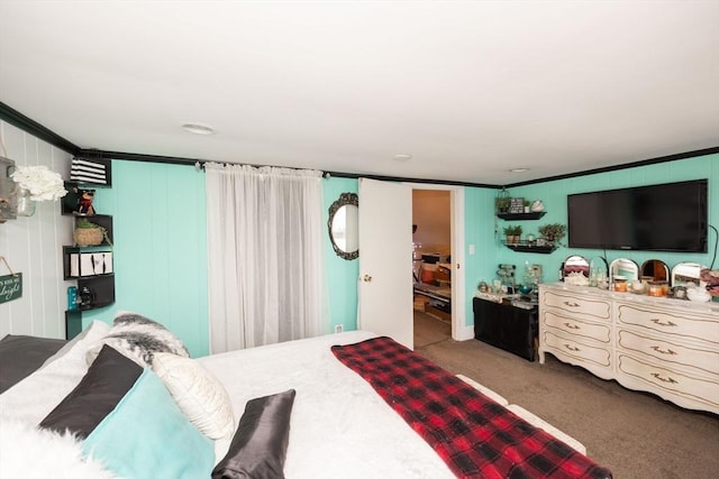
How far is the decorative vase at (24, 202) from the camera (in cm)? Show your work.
Endpoints: (24, 190), (23, 216)
Real size ≈ 13.9 cm
Apparent size = √((24 - 23)² + (216 - 190)²) = 26 px
Focal length ≈ 300 px
Distance from the camera = focal length · real size / apparent size = 300 · 13.9 / 26 = 160.4 cm
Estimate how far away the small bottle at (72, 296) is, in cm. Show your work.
Endpoints: (72, 286), (72, 310)
Real size ≈ 18.5 cm
Apparent size = 310 - 286 = 24 px
Distance from the camera = focal length · real size / apparent size = 300 · 18.5 / 24 = 231.2 cm
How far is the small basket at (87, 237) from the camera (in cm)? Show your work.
Endpoints: (73, 237), (104, 236)
Real size ≈ 23.7 cm
Apparent size = √((104 - 73)² + (237 - 236)²) = 31 px
Distance from the camera = focal length · real size / apparent size = 300 · 23.7 / 31 = 229.4 cm
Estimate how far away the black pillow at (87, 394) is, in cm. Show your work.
Endpoints: (124, 355), (60, 433)
Real size ≈ 30.6 cm
Apparent size = √((124 - 60)² + (433 - 355)²) = 101 px
Distance from the camera = focal length · real size / apparent size = 300 · 30.6 / 101 = 90.9 cm
